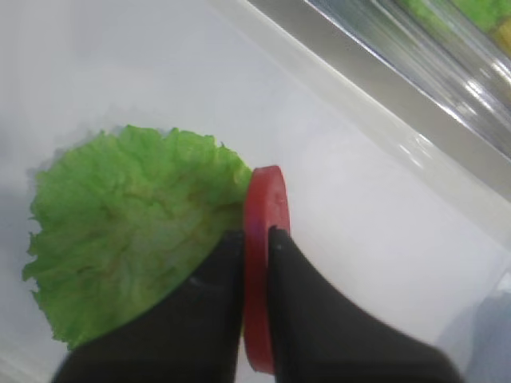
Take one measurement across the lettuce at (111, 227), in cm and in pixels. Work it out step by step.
True size ≈ 10.7 cm
Edges: (32, 277), (233, 151)
Size in the image = √((233 - 32)² + (277 - 151)²) = 237 px
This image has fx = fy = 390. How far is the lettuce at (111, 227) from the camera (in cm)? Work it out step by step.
Depth = focal length × true size / size in the image = 390 × 10.7 / 237 = 17.6 cm
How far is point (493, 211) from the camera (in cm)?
23.5
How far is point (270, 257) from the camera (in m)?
0.10
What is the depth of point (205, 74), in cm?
21.1
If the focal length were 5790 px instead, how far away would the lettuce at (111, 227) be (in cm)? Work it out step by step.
Depth = focal length × true size / size in the image = 5790 × 10.7 / 237 = 261.4 cm
